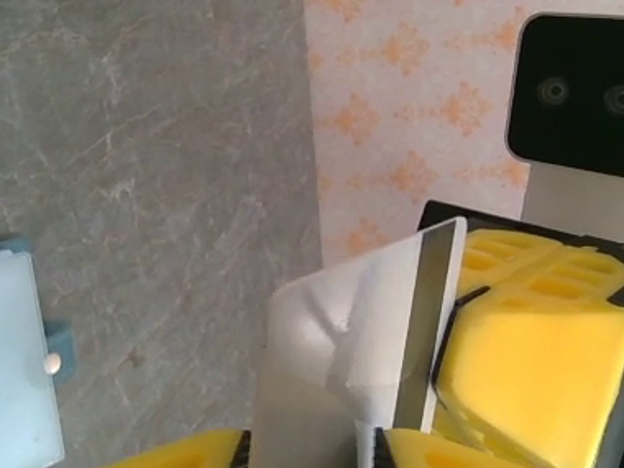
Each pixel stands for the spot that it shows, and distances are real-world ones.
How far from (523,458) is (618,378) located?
22 millimetres

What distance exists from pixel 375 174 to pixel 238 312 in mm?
287

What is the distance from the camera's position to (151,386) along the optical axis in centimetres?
39.8

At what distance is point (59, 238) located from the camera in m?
0.33

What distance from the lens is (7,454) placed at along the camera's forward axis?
0.913 feet

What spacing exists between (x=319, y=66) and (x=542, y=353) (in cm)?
66.7

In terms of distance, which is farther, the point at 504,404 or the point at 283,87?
the point at 283,87

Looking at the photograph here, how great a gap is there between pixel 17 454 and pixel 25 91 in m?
0.17

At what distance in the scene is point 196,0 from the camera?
1.522ft

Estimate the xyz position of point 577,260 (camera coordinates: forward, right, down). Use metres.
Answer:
(0.146, 0.060, 0.006)

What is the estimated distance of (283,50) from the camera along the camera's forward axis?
62.6 cm

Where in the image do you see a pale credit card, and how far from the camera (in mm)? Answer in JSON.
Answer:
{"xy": [321, 383], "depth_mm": 83}

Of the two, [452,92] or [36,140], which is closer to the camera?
[36,140]

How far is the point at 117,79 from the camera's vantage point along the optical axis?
0.37 m

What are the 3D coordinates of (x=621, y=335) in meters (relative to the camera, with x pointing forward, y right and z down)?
(0.114, 0.054, 0.018)

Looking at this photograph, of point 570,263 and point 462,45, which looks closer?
point 570,263

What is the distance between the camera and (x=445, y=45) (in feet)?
2.29

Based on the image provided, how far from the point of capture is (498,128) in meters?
0.69
